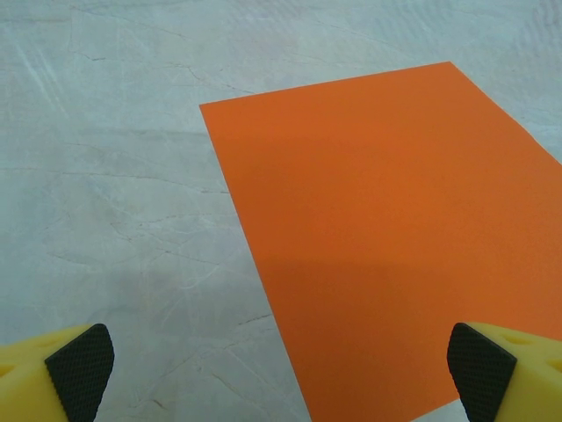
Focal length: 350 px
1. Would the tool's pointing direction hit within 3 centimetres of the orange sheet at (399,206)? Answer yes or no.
no
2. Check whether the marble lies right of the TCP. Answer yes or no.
no
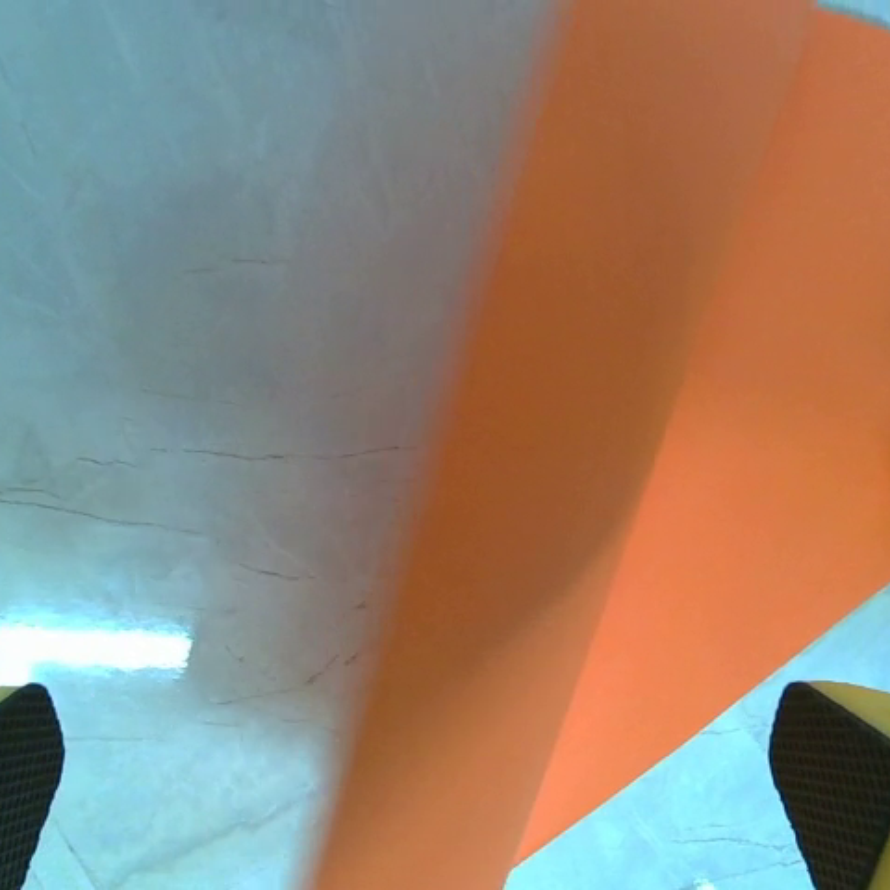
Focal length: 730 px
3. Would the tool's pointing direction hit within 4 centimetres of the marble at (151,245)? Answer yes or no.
no
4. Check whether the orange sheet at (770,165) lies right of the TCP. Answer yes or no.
yes
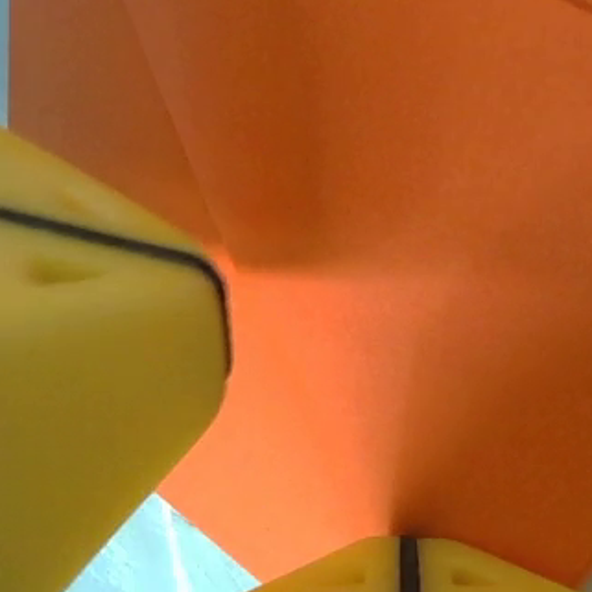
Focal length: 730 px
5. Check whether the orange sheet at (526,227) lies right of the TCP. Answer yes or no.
yes
